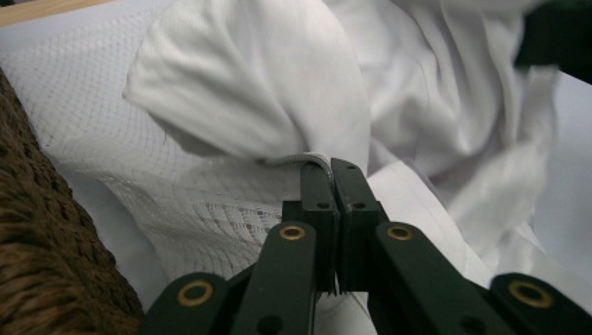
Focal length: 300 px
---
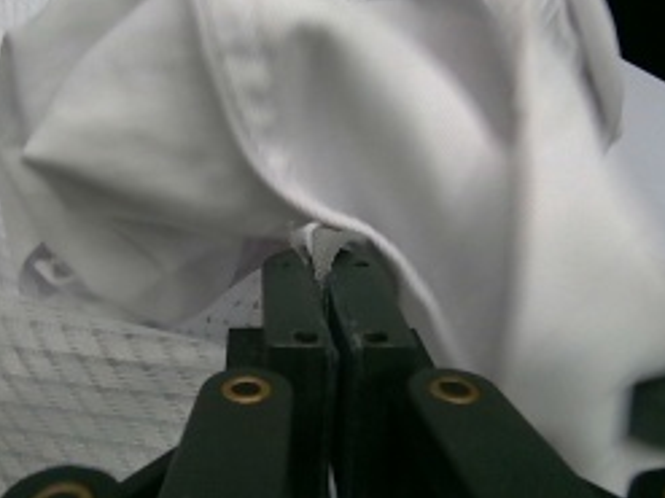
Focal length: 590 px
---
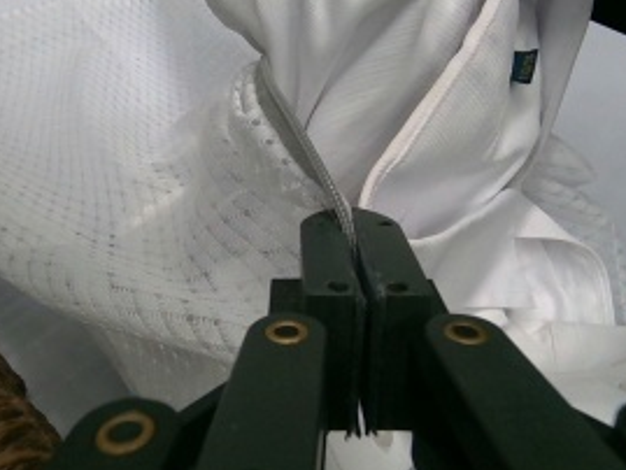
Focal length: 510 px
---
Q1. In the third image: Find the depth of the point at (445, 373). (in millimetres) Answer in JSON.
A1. {"estimate_mm": 63}

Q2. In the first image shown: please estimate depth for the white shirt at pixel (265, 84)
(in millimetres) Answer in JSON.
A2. {"estimate_mm": 117}

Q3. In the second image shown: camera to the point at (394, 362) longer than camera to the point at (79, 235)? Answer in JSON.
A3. {"estimate": false}

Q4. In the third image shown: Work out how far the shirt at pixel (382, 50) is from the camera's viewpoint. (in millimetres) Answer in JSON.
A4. {"estimate_mm": 126}

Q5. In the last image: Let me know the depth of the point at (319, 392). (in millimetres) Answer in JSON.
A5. {"estimate_mm": 59}

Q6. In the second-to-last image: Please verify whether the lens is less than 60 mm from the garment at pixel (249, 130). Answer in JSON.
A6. {"estimate": false}

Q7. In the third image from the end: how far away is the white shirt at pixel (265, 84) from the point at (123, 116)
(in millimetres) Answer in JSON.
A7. {"estimate_mm": 162}

